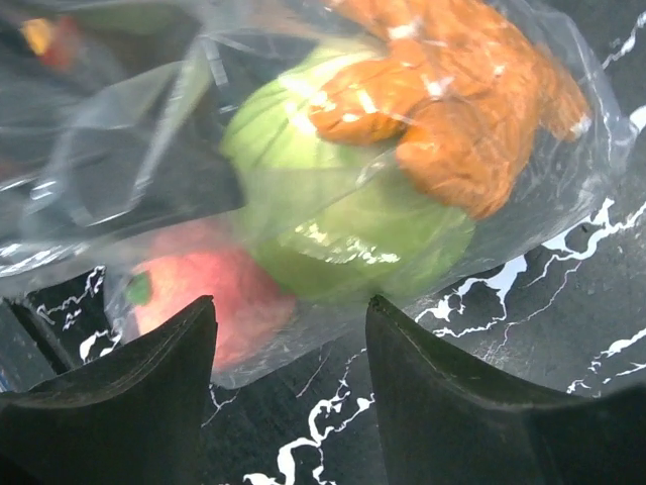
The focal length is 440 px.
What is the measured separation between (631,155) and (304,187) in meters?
0.135

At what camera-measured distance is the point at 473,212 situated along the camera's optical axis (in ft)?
0.426

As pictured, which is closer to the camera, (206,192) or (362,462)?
(206,192)

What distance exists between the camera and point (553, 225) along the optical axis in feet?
0.618

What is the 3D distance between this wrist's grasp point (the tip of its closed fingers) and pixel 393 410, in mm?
53

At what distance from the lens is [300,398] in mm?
251

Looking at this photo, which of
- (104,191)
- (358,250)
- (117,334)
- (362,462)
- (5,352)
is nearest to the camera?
(104,191)

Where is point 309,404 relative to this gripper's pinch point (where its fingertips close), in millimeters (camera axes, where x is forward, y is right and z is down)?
(101, 3, 72)

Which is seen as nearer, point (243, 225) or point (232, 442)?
point (243, 225)

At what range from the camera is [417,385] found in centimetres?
8.8

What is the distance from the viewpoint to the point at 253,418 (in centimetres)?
26.6

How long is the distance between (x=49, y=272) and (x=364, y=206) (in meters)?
0.088

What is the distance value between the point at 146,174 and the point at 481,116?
0.295ft

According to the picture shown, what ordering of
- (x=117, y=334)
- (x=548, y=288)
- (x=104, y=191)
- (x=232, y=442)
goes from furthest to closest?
1. (x=117, y=334)
2. (x=232, y=442)
3. (x=548, y=288)
4. (x=104, y=191)

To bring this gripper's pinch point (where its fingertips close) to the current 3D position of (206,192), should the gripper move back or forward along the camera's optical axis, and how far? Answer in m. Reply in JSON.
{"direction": "back", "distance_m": 0.031}

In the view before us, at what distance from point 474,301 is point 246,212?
0.127 meters

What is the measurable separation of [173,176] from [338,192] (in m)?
0.045

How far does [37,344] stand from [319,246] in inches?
12.54

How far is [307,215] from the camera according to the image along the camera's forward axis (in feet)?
0.418

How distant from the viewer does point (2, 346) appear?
1.153ft

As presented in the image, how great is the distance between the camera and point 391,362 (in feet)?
0.367

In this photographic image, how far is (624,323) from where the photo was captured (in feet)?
0.612

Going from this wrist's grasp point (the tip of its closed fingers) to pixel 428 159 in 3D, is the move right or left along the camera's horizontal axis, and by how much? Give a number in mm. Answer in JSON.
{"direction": "right", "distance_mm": 39}

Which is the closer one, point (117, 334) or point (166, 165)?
point (166, 165)

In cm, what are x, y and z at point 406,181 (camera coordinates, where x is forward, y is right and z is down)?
(12.2, 2.3, -1.7)

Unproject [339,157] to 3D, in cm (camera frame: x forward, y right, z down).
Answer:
(12.0, 0.4, -2.3)

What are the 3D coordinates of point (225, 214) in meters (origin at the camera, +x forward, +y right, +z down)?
(0.123, -0.028, -0.008)
